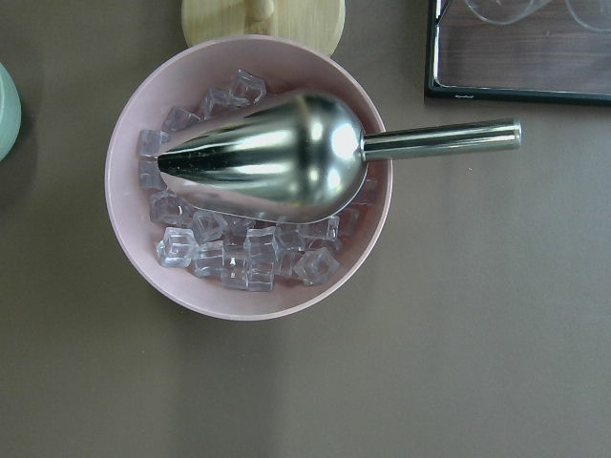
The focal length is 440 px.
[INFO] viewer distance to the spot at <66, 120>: 41.5 cm
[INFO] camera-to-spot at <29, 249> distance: 40.7 cm
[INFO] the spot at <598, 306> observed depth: 38.4 cm
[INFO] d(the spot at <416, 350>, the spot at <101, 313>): 28.4 cm
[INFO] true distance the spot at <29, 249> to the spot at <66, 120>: 12.5 cm
